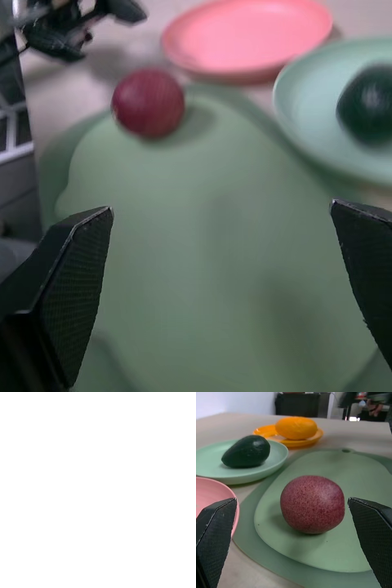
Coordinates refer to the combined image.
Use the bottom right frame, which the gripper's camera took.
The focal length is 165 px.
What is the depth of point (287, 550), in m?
0.149
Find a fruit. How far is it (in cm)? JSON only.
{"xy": [312, 504], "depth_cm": 14.2}
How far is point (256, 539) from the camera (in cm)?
16.3
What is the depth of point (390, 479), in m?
0.248
